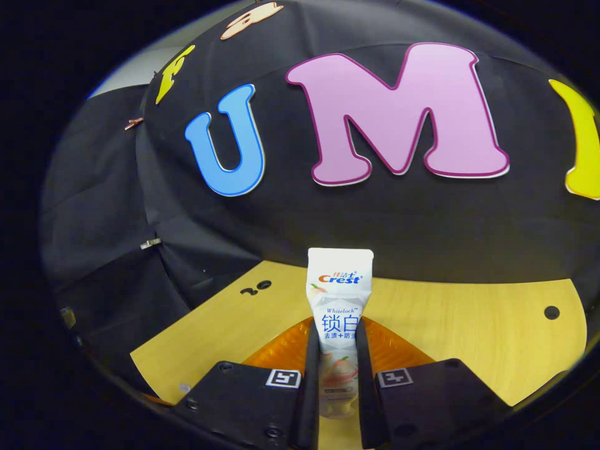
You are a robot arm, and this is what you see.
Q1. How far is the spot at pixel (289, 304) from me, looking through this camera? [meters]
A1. ~0.508 m

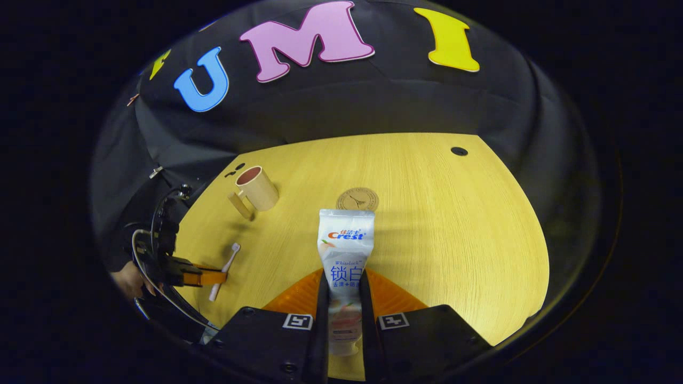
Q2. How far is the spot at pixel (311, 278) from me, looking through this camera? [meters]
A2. ~0.125 m

